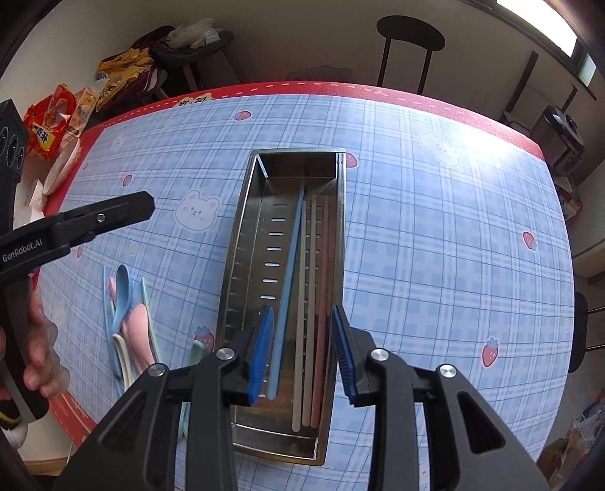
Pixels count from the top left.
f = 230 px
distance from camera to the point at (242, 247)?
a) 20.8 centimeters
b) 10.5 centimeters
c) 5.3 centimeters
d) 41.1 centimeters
a
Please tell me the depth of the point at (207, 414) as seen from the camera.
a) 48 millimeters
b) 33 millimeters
a
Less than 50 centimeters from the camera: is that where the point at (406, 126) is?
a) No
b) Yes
b
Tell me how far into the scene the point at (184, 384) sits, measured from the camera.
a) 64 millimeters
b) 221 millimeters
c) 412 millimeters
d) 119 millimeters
a
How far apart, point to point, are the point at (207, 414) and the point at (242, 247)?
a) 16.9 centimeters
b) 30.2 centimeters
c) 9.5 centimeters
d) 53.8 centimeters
a
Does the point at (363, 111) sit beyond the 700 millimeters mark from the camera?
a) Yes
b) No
b
